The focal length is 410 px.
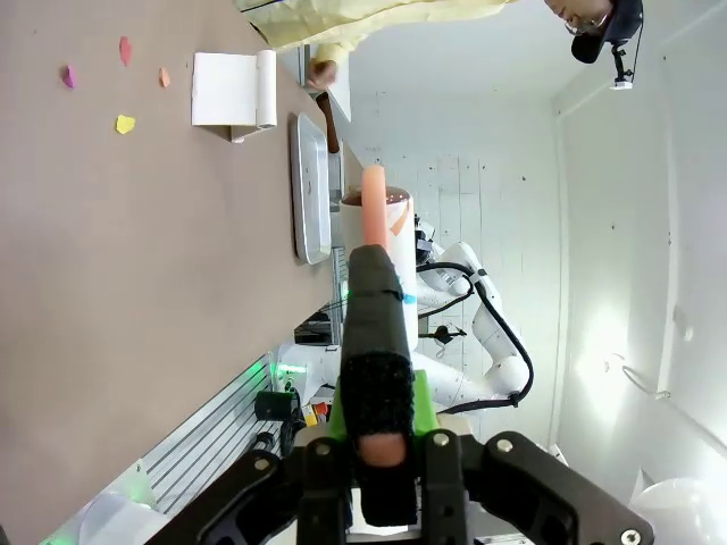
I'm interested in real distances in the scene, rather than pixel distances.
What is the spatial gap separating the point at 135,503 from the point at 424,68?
161.38 inches

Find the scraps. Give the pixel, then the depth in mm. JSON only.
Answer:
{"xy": [126, 124], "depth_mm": 325}

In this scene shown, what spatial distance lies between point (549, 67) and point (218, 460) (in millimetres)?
3990

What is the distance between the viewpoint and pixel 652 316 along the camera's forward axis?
7.728 feet

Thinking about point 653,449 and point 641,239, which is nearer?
point 653,449

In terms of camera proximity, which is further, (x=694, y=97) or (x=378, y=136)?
(x=378, y=136)

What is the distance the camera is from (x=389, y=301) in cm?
12.9

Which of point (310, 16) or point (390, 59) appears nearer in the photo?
point (310, 16)

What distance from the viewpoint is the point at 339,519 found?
0.082 metres

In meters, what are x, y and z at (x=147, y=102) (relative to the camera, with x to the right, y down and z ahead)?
(-0.234, -0.200, 0.353)

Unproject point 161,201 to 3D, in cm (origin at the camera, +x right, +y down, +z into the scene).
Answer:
(-22.8, -10.0, 40.0)

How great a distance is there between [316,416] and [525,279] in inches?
135.83

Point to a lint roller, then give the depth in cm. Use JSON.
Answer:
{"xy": [379, 227], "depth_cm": 19.3}

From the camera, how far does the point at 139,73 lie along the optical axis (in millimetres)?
330

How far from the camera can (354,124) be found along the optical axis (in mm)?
4292

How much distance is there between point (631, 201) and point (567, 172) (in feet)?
4.449

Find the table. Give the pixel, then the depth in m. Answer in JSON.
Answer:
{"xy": [114, 284], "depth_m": 0.324}

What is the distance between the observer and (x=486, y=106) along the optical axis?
13.209ft

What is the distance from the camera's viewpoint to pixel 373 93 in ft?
13.799

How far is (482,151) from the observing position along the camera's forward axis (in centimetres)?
409.5
